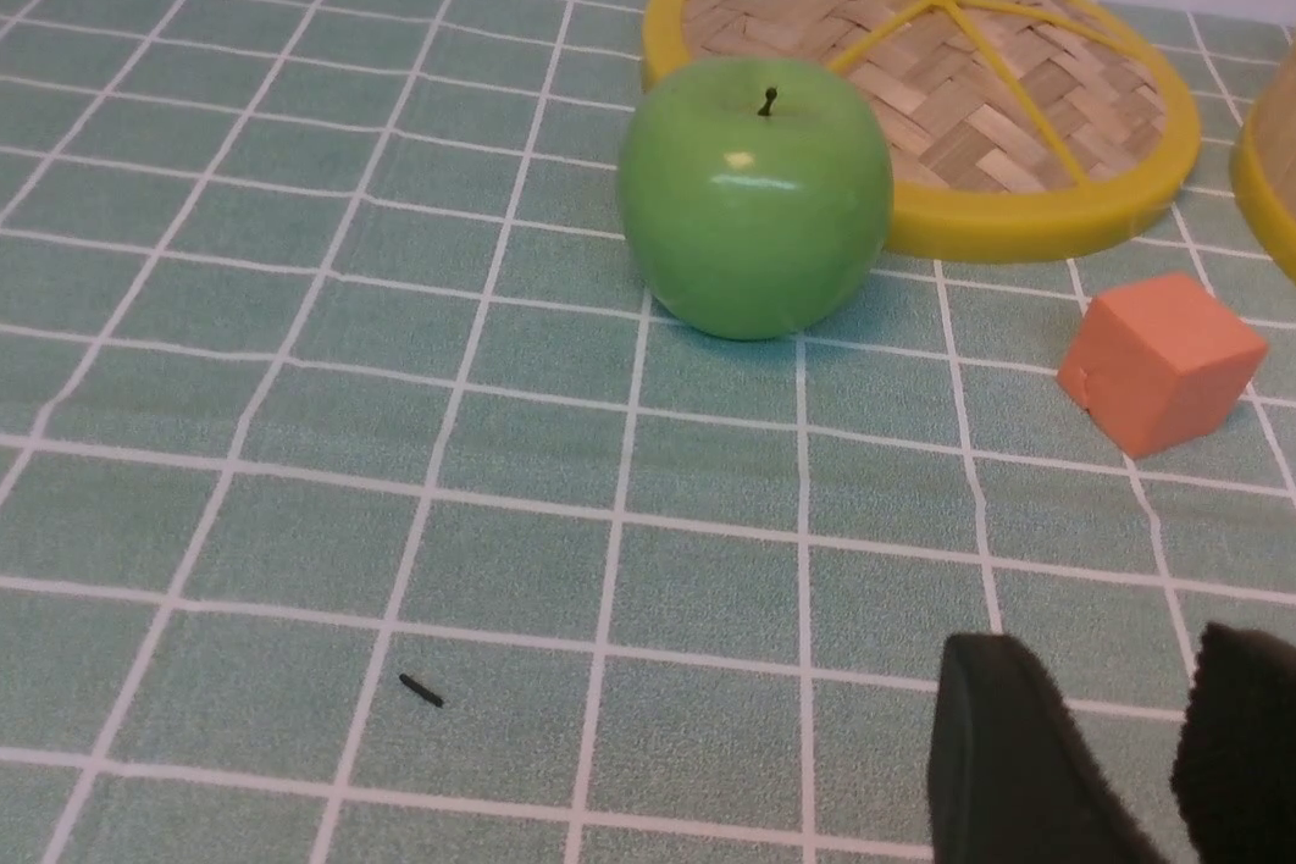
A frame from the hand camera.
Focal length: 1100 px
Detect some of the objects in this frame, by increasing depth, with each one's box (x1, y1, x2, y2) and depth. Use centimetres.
- green apple: [617, 57, 893, 340]; 28.3 cm
- orange cube: [1058, 273, 1268, 458]; 29.8 cm

